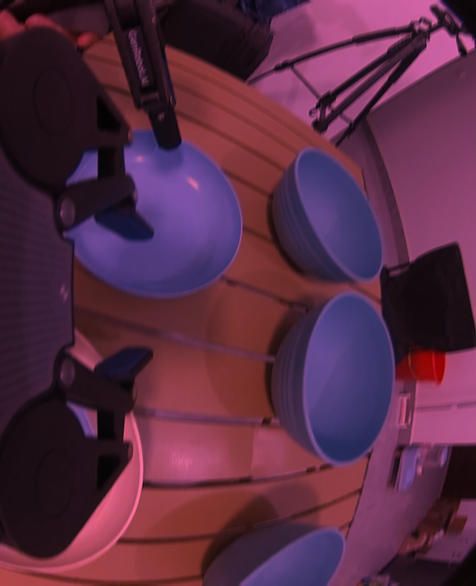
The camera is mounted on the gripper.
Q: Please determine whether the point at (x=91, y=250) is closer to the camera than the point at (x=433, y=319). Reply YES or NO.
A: YES
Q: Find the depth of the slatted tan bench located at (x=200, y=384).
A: Roughly 204 millimetres
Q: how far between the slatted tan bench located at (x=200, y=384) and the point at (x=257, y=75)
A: Roughly 1024 millimetres
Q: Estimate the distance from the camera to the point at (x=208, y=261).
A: Roughly 210 millimetres
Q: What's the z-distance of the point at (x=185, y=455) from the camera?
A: Roughly 185 millimetres
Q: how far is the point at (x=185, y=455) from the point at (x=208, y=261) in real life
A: Roughly 154 millimetres
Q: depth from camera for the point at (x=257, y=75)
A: Roughly 730 millimetres
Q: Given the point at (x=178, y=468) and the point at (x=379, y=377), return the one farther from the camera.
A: The point at (x=379, y=377)
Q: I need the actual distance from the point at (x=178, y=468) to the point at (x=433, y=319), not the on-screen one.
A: Roughly 922 millimetres
